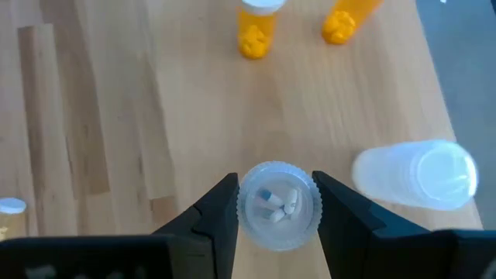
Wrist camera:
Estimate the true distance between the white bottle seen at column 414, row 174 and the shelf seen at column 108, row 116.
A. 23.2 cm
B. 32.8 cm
B
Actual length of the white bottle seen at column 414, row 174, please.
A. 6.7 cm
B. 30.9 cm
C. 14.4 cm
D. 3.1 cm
A
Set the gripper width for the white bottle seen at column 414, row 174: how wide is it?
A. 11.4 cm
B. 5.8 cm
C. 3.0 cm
C
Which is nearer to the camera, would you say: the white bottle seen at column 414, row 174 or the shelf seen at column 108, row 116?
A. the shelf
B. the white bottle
B
